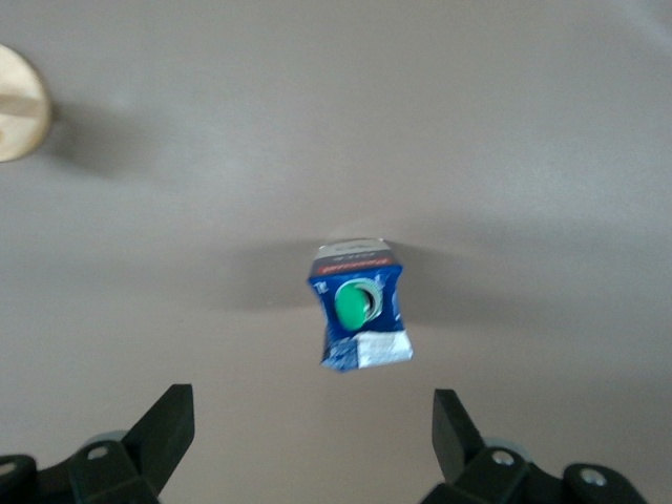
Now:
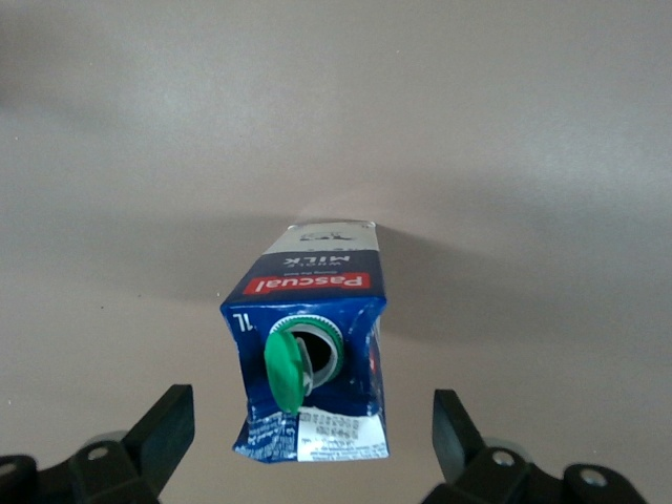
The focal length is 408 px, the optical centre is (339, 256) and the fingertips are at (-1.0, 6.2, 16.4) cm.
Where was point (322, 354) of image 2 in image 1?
[369, 300]
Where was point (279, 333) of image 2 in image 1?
[347, 287]
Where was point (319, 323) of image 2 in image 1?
[366, 283]
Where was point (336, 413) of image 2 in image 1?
[381, 332]
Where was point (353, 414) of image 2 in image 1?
[390, 334]
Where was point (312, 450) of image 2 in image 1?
[367, 359]
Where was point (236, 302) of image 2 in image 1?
[315, 277]
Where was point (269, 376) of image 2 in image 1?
[339, 316]
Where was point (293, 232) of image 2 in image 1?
[327, 248]
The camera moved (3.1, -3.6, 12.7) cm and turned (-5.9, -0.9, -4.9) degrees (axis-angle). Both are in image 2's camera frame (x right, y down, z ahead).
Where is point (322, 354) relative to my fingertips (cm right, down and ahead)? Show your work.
Match in image 1: (369, 300)
Lens distortion: small
Without the rotation = (369, 300) rotated by (5.9, 0.9, 4.9) degrees = (373, 261)
Disparity in y = 261 - 354 = -93 px
Pixels from centre = 261 - 256 = 5 px
Depth = (focal length * move down - pixels from centre * move ahead) / disparity = (408 * (-3.6) - 5 * 12.7) / (-93) = (-1468.8 - 63.5) / (-93) = -1532.3 / (-93) = 16.5 cm
Right of the camera = (x - centre x) * depth / focal length = (322 - 339) * 16.5 / 408 = -0.7 cm
Down from the camera = (y - centre y) * depth / focal length = (354 - 256) * 16.5 / 408 = 4.0 cm
Offset = (right, down, depth) - fingertips = (-0.7, 4.0, 16.5) - (-1.0, 6.2, 16.4) = (0.3, -2.2, 0.1) cm
If I closed now, would that point be between the fingertips? no
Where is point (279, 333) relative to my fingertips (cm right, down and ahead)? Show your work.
Match in image 1: (347, 287)
Lens distortion: small
Without the rotation = (347, 287) rotated by (5.9, 0.9, 4.9) degrees = (353, 246)
Disparity in y = 246 - 333 = -87 px
Pixels from centre = 246 - 256 = -10 px
Depth = (focal length * move down - pixels from centre * move ahead) / disparity = (408 * (-3.6) - (-10) * 12.7) / (-87) = (-1468.8 - (-127)) / (-87) = -1341.8 / (-87) = 15.4 cm
Right of the camera = (x - centre x) * depth / focal length = (279 - 339) * 15.4 / 408 = -2.3 cm
Down from the camera = (y - centre y) * depth / focal length = (333 - 256) * 15.4 / 408 = 2.9 cm
Offset = (right, down, depth) - fingertips = (-2.3, 2.9, 15.4) - (-1.0, 6.2, 16.4) = (-1.3, -3.3, -1.0) cm
If I closed now, would that point be between the fingertips? no
